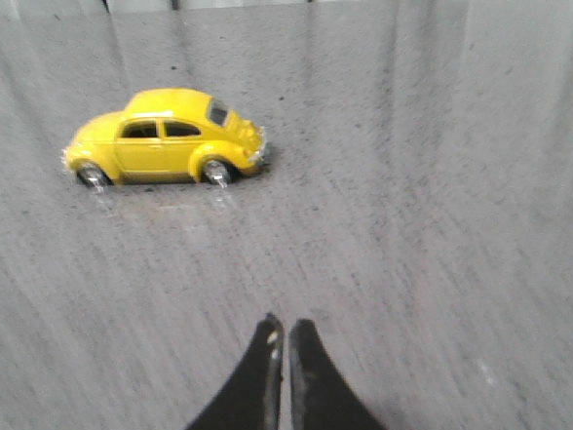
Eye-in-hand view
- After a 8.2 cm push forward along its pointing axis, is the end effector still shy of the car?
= Yes
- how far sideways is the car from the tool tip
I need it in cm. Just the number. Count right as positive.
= -5.7
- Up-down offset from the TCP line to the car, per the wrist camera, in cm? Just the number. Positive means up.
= 2.6
